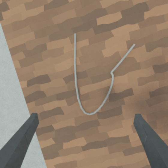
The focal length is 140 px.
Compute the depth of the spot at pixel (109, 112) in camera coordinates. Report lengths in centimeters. approximately 40.2 cm
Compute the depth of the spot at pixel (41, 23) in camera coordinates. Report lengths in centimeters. approximately 39.8 cm
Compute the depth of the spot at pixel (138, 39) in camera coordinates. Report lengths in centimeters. approximately 37.8 cm
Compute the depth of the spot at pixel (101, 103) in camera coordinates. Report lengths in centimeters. approximately 40.2 cm
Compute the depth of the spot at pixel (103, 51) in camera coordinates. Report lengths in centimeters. approximately 38.9 cm
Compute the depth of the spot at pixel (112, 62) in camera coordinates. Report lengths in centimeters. approximately 39.0 cm
